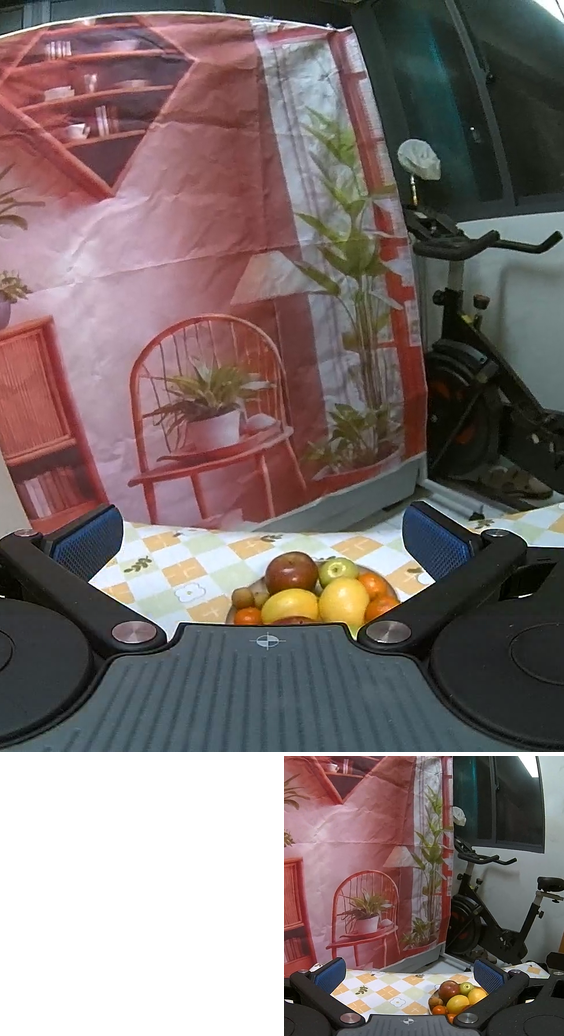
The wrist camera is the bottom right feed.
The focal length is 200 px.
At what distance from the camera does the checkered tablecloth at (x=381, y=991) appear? Maybe 0.550m.
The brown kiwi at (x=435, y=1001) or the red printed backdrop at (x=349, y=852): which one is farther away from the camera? The farther one is the red printed backdrop.
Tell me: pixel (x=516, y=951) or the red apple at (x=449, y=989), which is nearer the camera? The red apple at (x=449, y=989).
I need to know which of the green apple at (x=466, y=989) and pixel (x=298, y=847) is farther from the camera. Pixel (x=298, y=847) sits farther back.
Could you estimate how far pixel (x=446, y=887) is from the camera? The depth is 1.474m.
